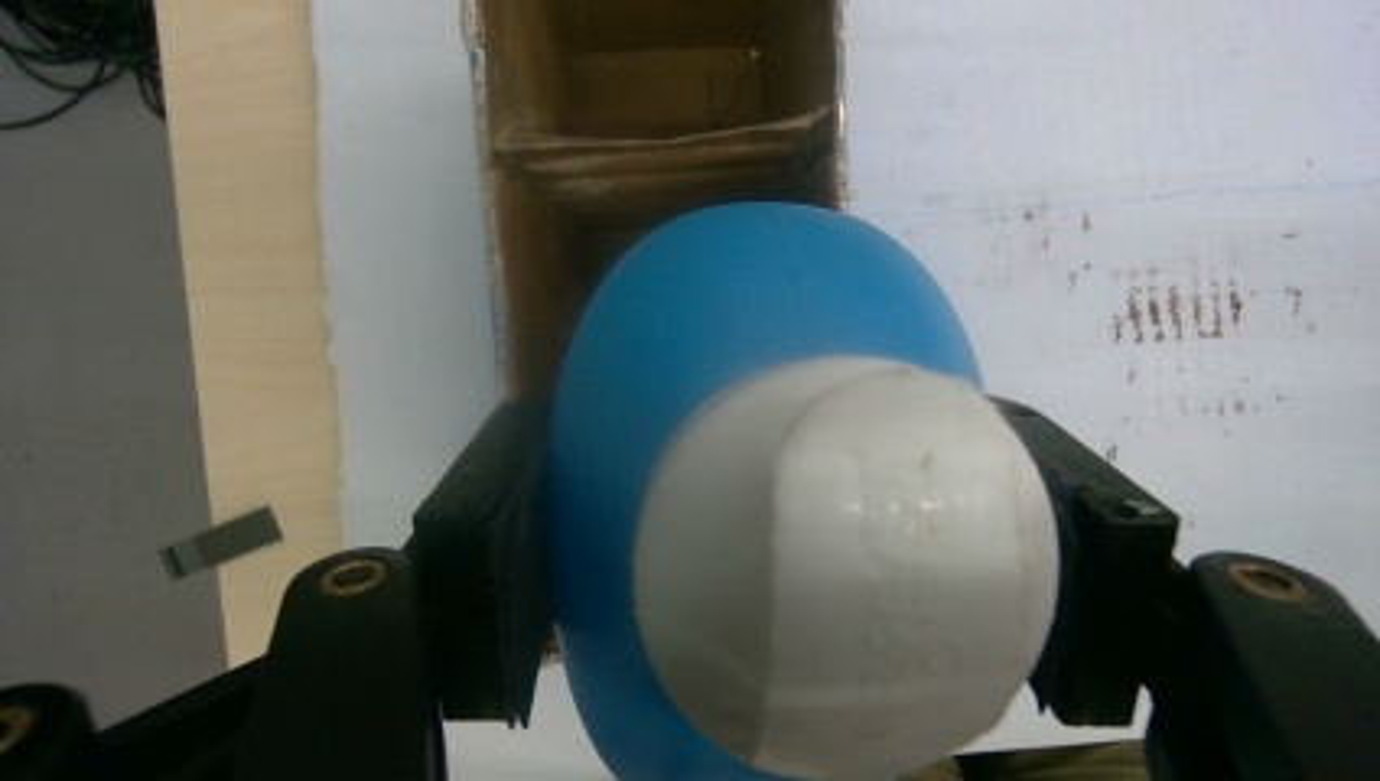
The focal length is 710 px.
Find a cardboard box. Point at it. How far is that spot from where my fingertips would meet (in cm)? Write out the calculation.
Where the fingertips would meet: pixel (751, 438), depth ≈ 11.4 cm
Cardboard box: pixel (659, 105), depth ≈ 36.4 cm
Ahead = object depth - fingertip depth = 36.4 - 11.4 = 25.0 cm
Right of the fingertips ≈ -2.6 cm
Down from the fingertips ≈ -15.5 cm
Straight-line distance = sqrt(ahead^2 + right^2 + down^2) = sqrt(25.0^2 + (-2.6)^2 + (-15.5)^2) = 29.5 cm
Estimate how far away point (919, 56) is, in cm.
36.8
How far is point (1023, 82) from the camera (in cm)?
37.0
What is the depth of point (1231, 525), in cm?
38.8
